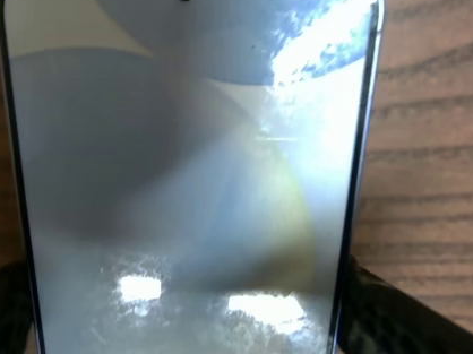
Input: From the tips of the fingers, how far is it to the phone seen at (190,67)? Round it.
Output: 6 centimeters
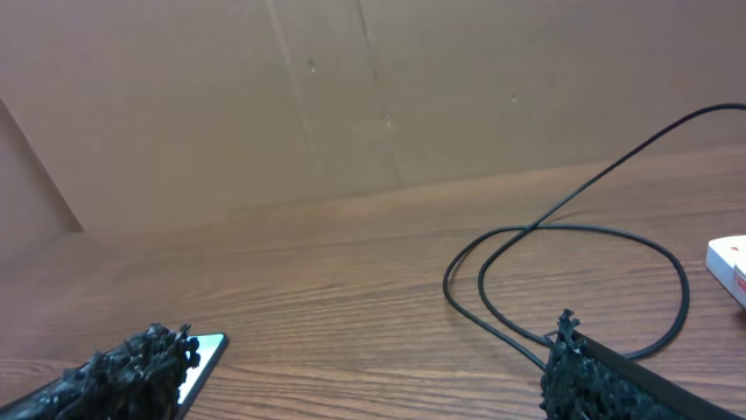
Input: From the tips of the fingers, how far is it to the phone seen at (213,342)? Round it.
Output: 36 centimeters
